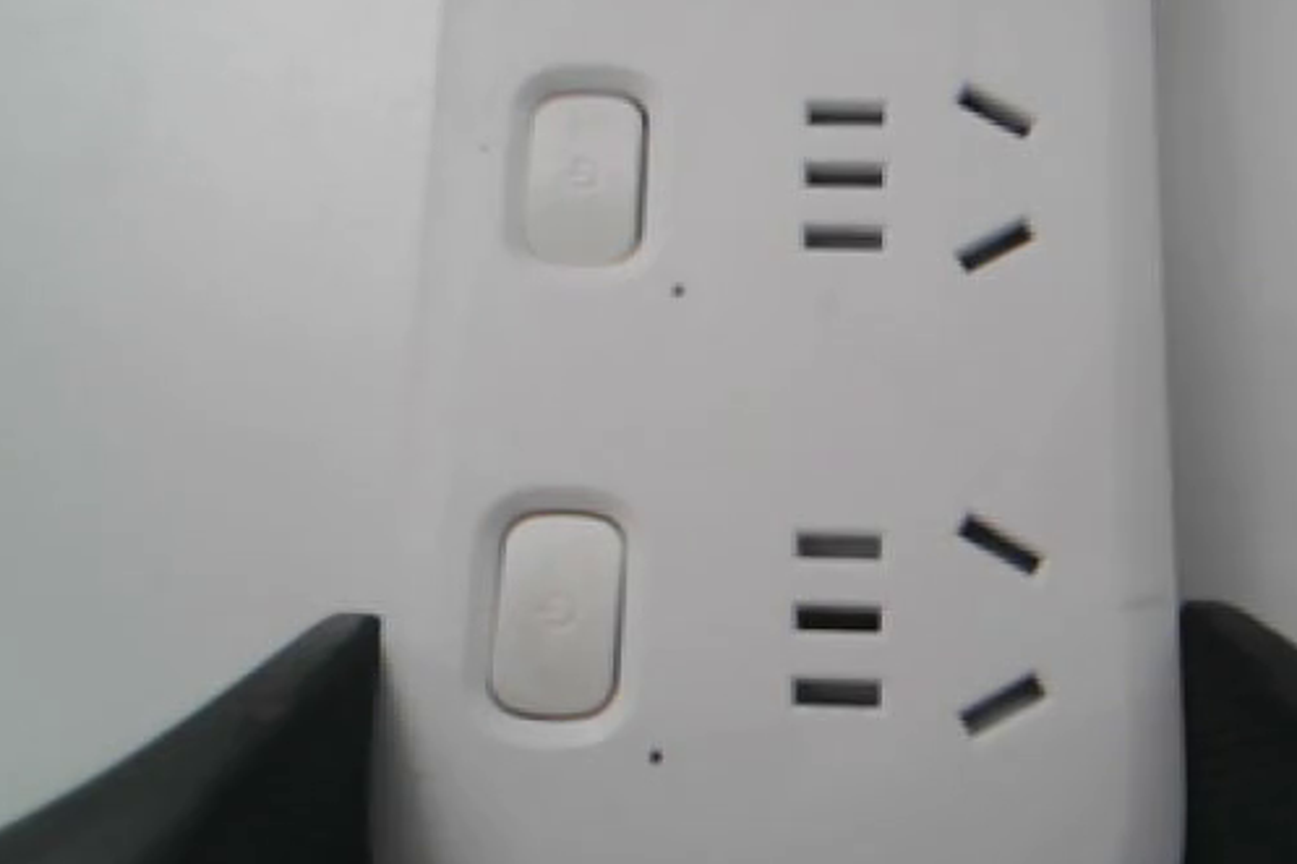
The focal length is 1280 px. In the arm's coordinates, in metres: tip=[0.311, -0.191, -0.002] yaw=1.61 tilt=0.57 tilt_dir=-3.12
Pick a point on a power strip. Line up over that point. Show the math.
Power strip: at (778, 719)
Spot straight below the gripper: (782, 754)
Error right in the image ≈ -0.001 m
Error up in the image ≈ 0.004 m
Image right, in the arm's axes = (cos(yaw), sin(yaw)) = (cos(1.61), sin(1.61)) = (-0.039, 0.999)
Image up, in the arm's axes = (-sin(yaw), cos(yaw)) = (-0.999, -0.039)
Move = error right × image right + error up × image up = -0.001 × (-0.039, 0.999) + 0.004 × (-0.999, -0.039) = (-0.004, -0.001) m
Goal = tip + move = (0.311, -0.191) + (-0.004, -0.001) = (0.307, -0.192) m
Length of the move = √((-0.004)² + (-0.001)²) = 0.004 m
Lined up to begin with (within 0.02 m)? 0.004 < 0.02, so yes
